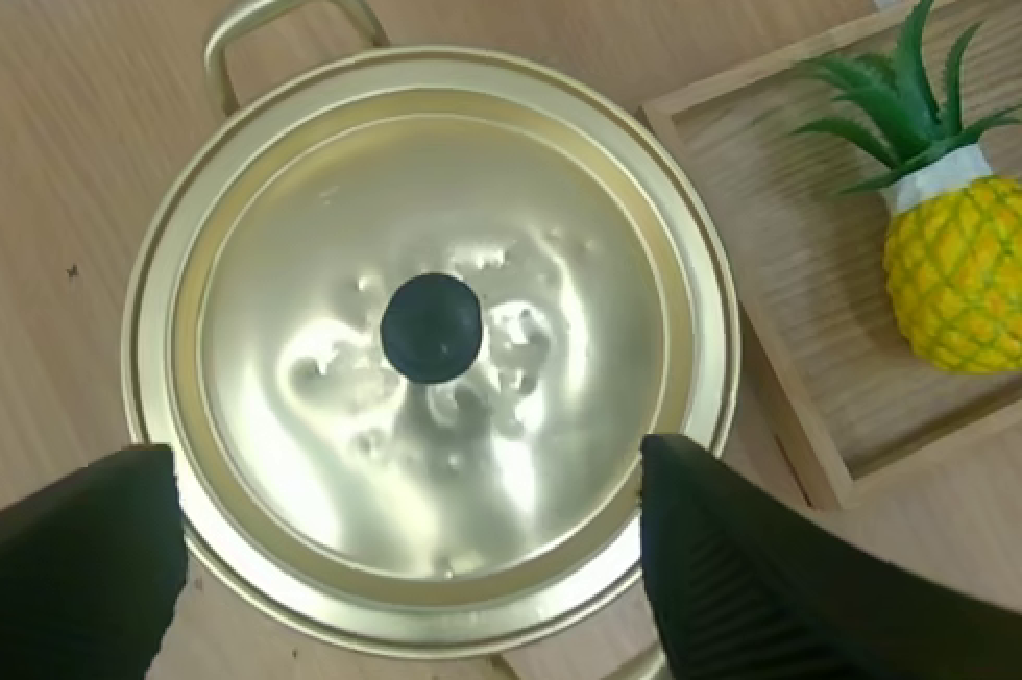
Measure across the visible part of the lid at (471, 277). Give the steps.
Real size ≈ 17.0 cm
Edge pixels: (260, 606), (591, 92)
Size in the image = √((591 - 260)² + (606 - 92)²) = 611 px
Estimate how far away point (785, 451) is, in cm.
30.1
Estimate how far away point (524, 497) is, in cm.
22.1
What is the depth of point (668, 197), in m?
0.236
